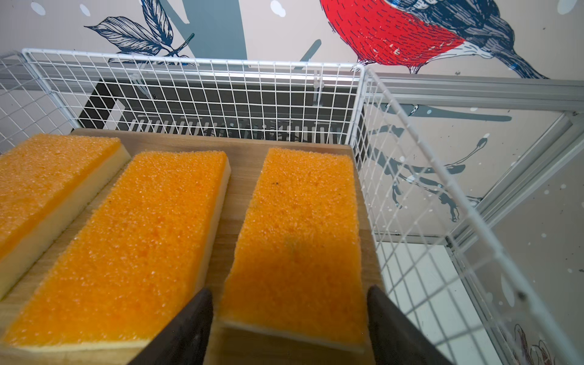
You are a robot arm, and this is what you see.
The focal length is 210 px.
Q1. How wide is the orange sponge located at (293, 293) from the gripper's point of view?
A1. Around 6.6cm

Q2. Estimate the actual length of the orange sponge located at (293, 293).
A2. Around 11.4cm

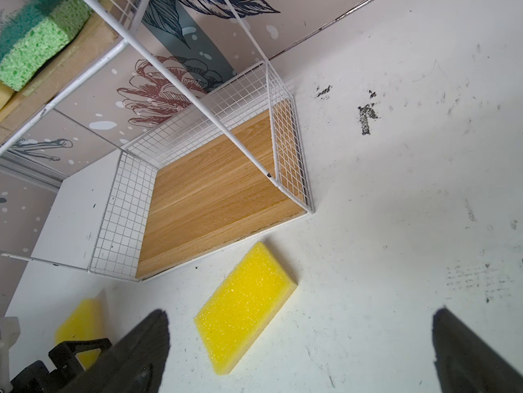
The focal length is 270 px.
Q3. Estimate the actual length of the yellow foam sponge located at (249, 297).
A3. Around 11.5cm

